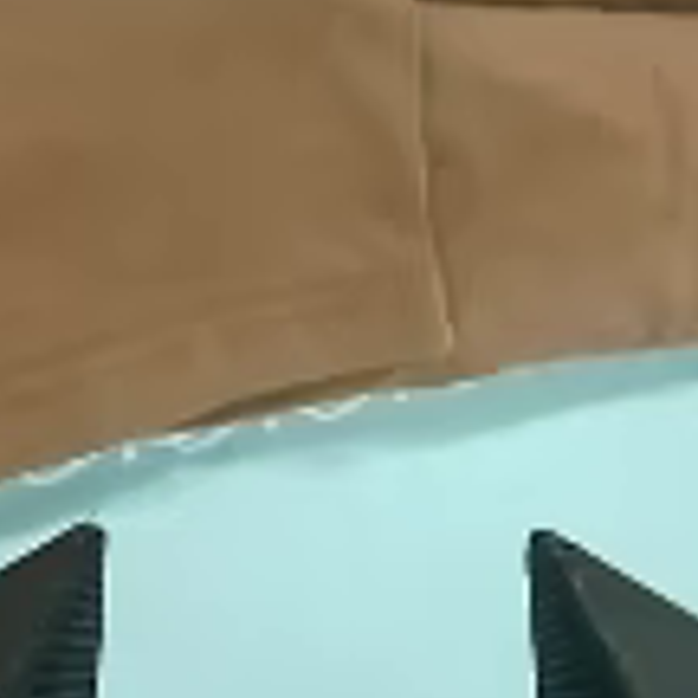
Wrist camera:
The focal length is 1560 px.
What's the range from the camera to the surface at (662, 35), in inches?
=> Around 16.5 in.
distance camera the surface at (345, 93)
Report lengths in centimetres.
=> About 37.5 cm.
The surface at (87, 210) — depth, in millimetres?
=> Somewhere near 343 mm.
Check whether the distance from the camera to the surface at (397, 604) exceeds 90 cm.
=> no
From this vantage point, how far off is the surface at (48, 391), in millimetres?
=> Estimated at 334 mm.
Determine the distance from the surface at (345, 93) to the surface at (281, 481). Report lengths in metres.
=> approx 0.095 m
